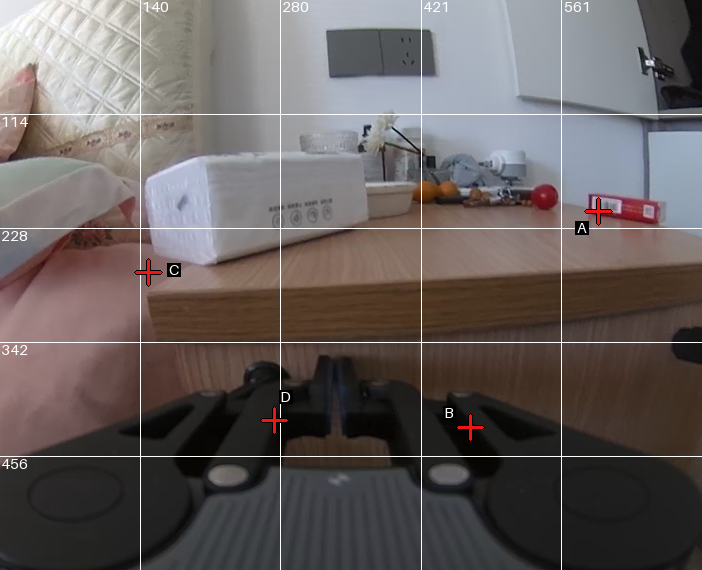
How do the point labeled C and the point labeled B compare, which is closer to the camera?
the point labeled B
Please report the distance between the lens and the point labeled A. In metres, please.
0.331 m
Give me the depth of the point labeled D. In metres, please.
0.082 m
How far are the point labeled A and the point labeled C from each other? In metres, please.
0.471 m
